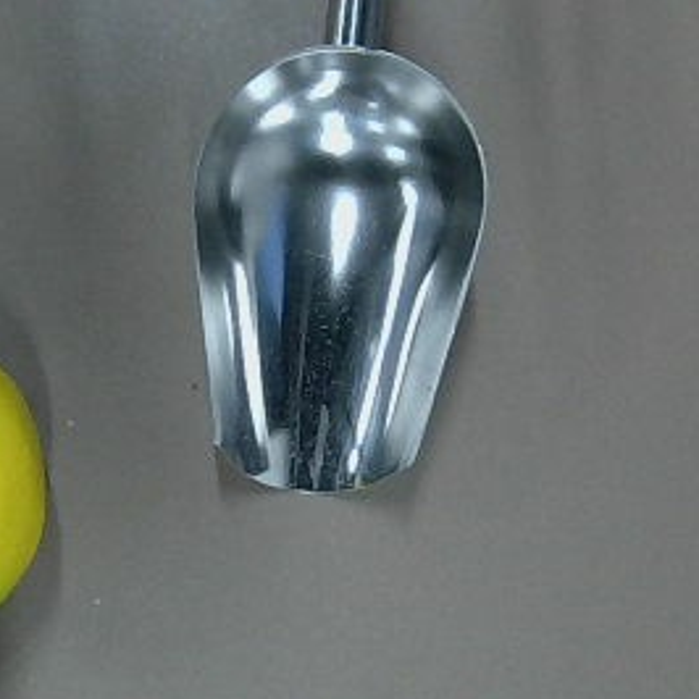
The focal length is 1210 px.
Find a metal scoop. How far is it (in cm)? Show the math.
Position in the image: (342, 177)
Opposite edges: (201, 160), (482, 160)
Apparent size = 482 - 201 = 281 px
Real size ≈ 9.3 cm
Distance = focal length × real size / apparent size = 1210 × 9.3 / 281 = 40.0 cm
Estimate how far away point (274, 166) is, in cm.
40.1
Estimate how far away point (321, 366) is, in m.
0.411
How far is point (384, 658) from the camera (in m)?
0.431
